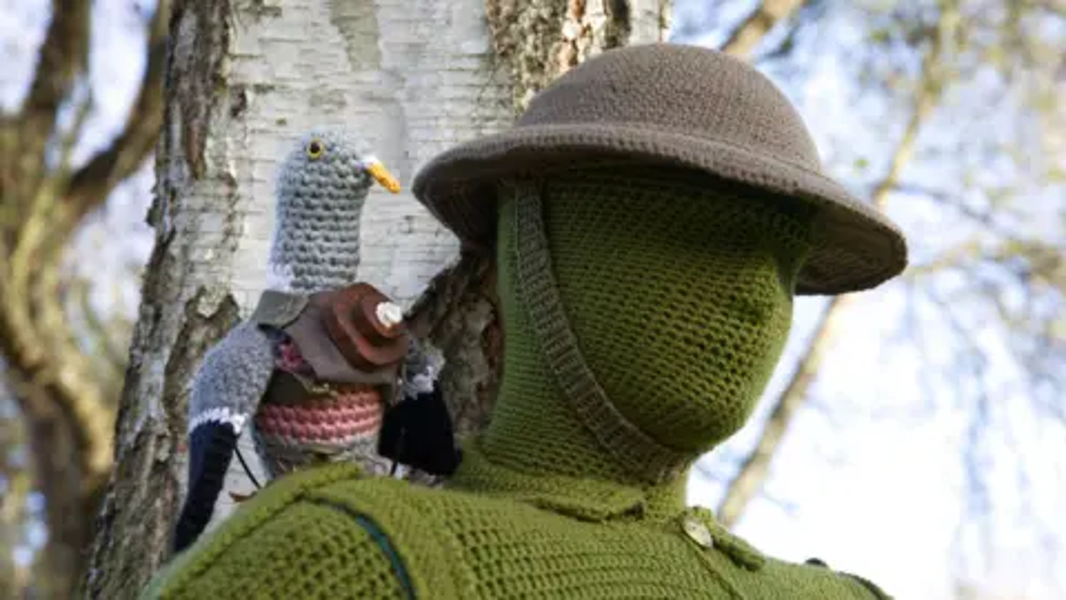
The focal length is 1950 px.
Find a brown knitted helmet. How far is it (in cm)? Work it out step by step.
Pixel: (671, 134)
Opposite edges: (431, 161), (902, 236)
Apparent span = √((902 - 431)² + (236 - 161)²) = 477 px
True span ≈ 31.1 cm
Depth = focal length × true span / apparent span = 1950 × 31.1 / 477 = 127.1 cm
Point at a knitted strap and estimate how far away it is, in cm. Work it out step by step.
Pixel: (571, 354)
Opposite edges: (516, 185), (649, 481)
Apparent span = √((649 - 516)² + (481 - 185)²) = 325 px
True span ≈ 20.9 cm
Depth = focal length × true span / apparent span = 1950 × 20.9 / 325 = 125.4 cm
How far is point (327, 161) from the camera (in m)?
1.216
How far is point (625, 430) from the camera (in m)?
1.252
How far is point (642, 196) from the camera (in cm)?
124.7
